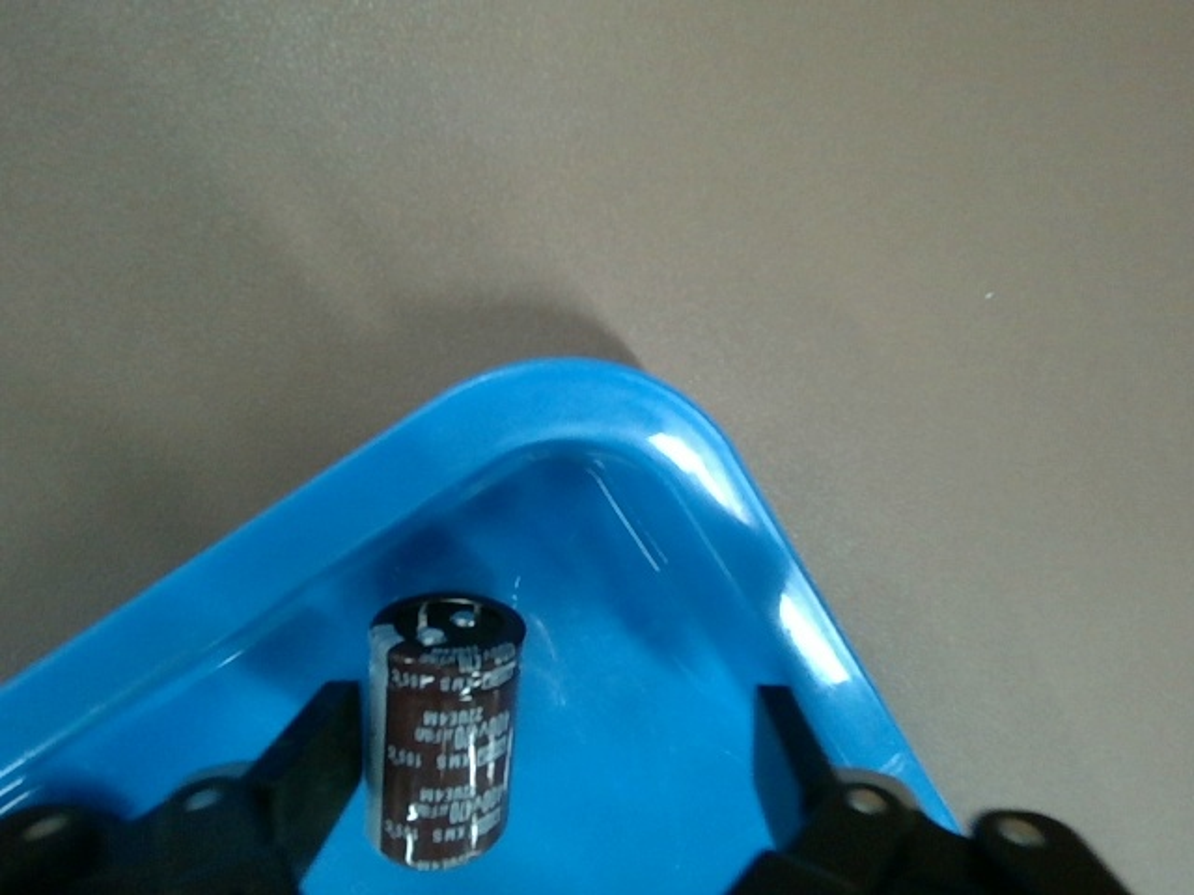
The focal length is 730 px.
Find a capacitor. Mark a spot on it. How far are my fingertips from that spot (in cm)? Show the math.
Where the fingertips would meet: pixel (557, 728), depth ≈ 16.4 cm
Capacitor: pixel (444, 733), depth ≈ 12.9 cm
Forward = object depth - fingertip depth = 12.9 - 16.4 = -3.5 cm
Right of the fingertips ≈ -1.8 cm
Down from the fingertips ≈ -1.2 cm
Distance = √(forward² + right² + down²) = √((-3.5)² + (-1.8)² + (-1.2)²) = 4.1 cm
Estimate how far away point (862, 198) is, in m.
0.150
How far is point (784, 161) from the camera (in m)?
0.146
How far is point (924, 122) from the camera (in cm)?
14.8
